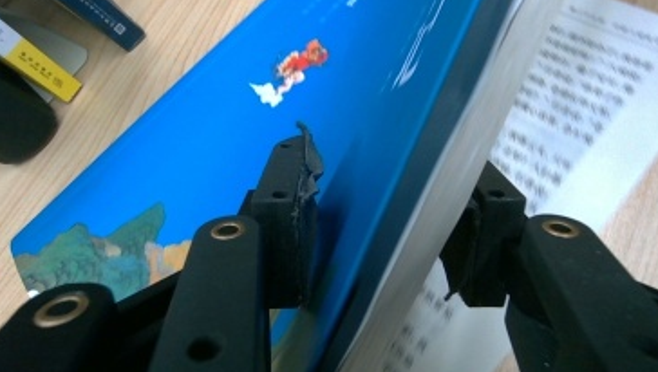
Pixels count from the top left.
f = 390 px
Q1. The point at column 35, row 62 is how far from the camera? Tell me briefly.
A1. Somewhere near 20.5cm.

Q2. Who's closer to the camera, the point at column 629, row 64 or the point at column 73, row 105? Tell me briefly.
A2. The point at column 629, row 64 is the nearer one.

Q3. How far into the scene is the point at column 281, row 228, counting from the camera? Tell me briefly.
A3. 8.0cm.

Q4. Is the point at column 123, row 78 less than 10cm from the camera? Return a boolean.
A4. false

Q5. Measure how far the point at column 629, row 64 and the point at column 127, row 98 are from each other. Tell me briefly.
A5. Around 25.1cm.

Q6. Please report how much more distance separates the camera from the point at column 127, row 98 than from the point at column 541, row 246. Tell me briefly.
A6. 15.6cm more distance.

